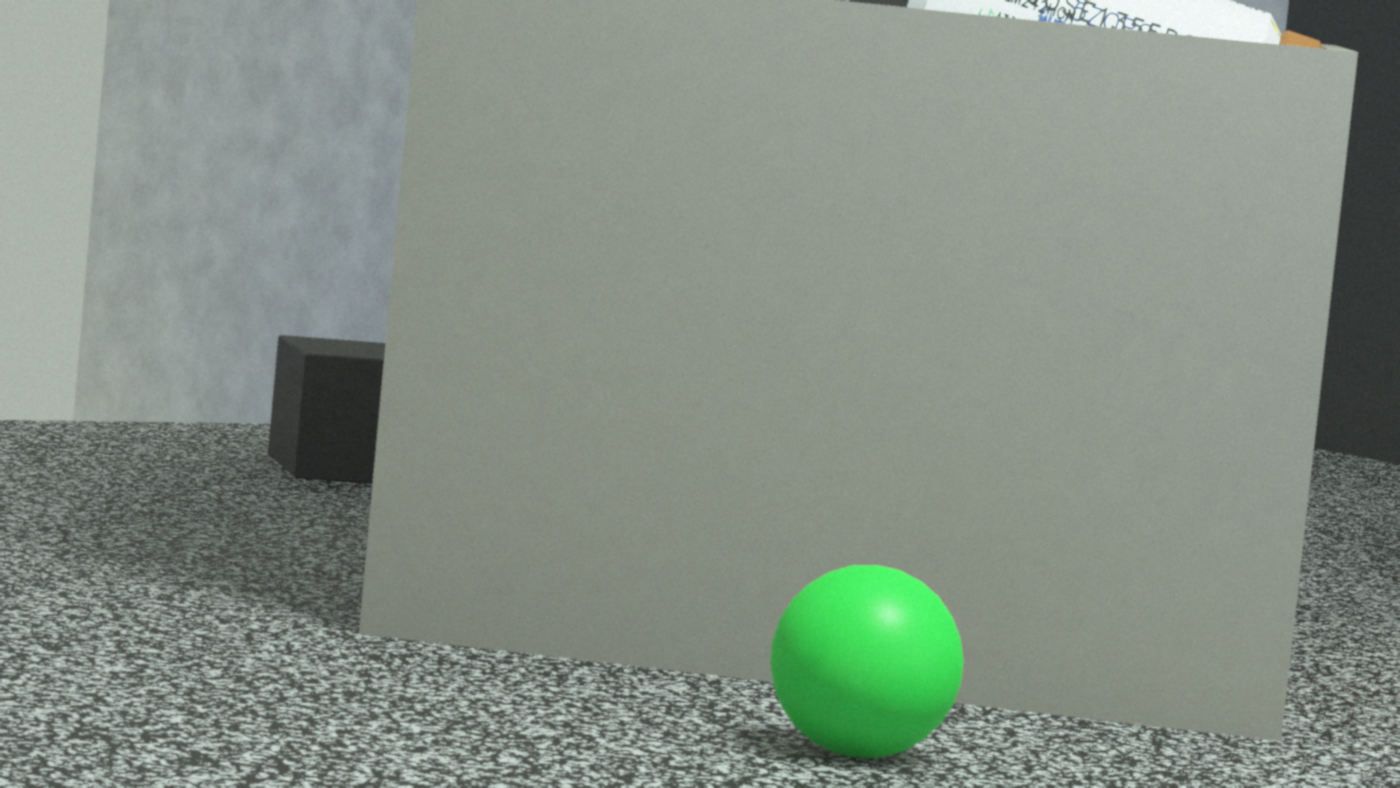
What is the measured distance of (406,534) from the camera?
147.8cm

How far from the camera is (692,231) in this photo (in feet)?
4.786

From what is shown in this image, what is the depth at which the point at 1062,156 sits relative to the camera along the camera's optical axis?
144.2cm

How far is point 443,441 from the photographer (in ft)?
4.836

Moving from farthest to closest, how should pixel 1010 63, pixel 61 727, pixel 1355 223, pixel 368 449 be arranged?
pixel 1355 223, pixel 368 449, pixel 1010 63, pixel 61 727

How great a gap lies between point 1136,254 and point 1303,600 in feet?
1.318

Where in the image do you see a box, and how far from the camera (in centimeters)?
(326, 408), 188.2 centimeters

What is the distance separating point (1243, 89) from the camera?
56.45 inches

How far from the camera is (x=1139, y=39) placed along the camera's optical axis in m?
1.437

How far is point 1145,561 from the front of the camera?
4.756 feet

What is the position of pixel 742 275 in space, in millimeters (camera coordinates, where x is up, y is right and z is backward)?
(38, 14, -1458)

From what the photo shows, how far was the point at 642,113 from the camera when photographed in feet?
4.782

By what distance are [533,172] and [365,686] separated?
0.612ft

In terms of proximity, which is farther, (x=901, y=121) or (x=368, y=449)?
(x=368, y=449)

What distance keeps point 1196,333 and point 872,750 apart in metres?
0.200

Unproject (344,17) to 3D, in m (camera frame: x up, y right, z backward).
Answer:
(0.548, -0.517, -6.619)

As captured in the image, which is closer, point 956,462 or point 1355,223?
point 956,462

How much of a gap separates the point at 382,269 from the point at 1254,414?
5166 millimetres
